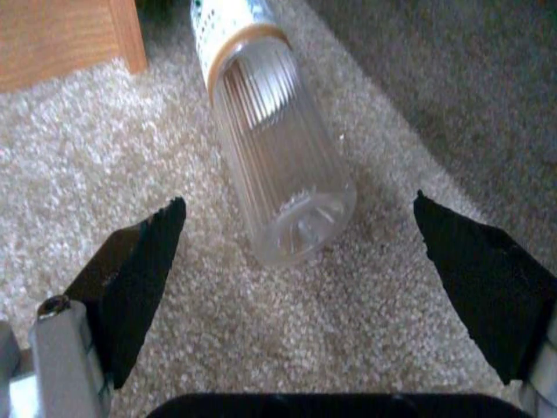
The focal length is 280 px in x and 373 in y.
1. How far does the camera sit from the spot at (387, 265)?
6.3 inches
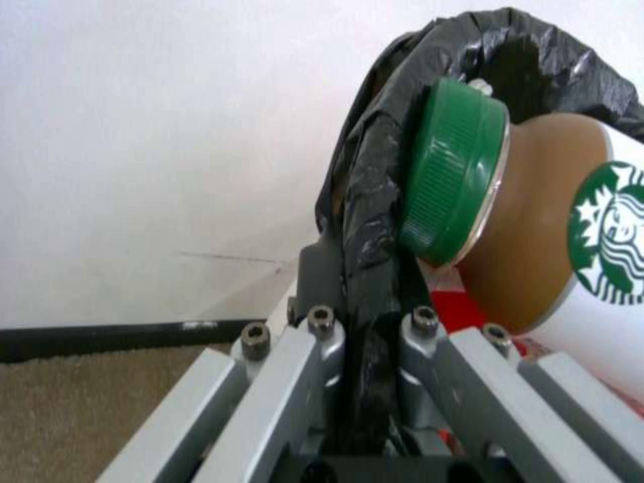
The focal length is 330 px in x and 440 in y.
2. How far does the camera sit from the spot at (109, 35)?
8.6 inches
